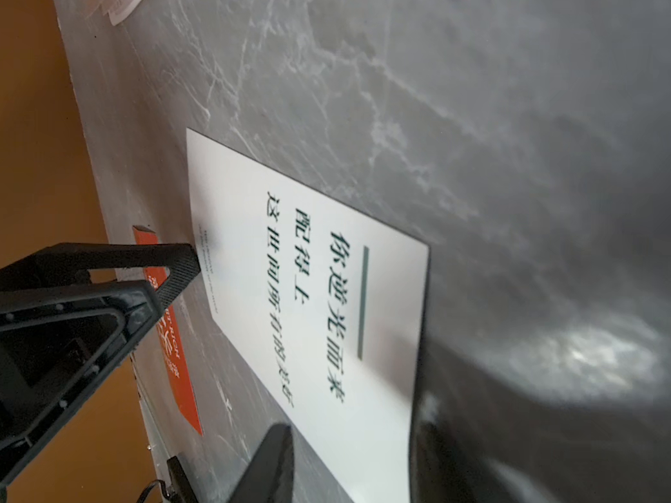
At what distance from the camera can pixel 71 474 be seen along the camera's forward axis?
67.7cm

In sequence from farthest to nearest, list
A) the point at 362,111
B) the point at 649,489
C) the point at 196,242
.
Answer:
the point at 196,242
the point at 362,111
the point at 649,489

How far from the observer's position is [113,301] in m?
0.174

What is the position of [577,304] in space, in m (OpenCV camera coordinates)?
(0.036, 0.007, 0.064)

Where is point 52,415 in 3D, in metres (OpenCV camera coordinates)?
(-0.107, 0.057, 0.176)

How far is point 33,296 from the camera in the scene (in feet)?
0.556

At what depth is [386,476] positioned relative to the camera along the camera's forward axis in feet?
0.411

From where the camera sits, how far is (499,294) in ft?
0.247

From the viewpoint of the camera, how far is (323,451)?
0.157m

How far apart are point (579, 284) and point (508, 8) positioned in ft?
0.128

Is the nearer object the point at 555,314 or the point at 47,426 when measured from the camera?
the point at 555,314

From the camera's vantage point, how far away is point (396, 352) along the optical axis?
10.6 centimetres

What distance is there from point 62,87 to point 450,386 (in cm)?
57.8

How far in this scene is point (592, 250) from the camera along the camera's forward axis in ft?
0.196

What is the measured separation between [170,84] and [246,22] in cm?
8.8

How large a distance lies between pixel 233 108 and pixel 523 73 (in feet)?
0.353

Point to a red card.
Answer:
(184, 390)

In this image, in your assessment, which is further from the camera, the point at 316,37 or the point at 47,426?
the point at 47,426
